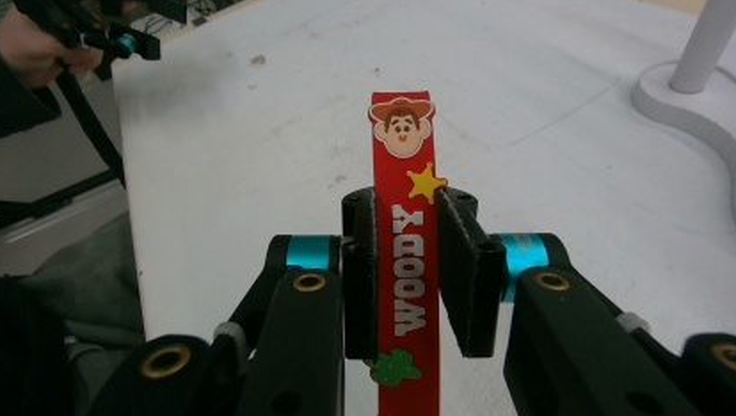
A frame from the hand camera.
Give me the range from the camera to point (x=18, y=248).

1250 mm.

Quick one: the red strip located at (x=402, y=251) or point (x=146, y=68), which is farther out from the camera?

Point (x=146, y=68).

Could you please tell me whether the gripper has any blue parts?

Yes, there are shiny blue parts on the gripper.

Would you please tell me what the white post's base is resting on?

The white table

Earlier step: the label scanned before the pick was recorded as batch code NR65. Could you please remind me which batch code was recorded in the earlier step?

The batch code recorded earlier was NR65.

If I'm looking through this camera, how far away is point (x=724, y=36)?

234 mm.

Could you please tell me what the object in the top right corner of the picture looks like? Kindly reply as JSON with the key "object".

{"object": "white post on a flat white base"}

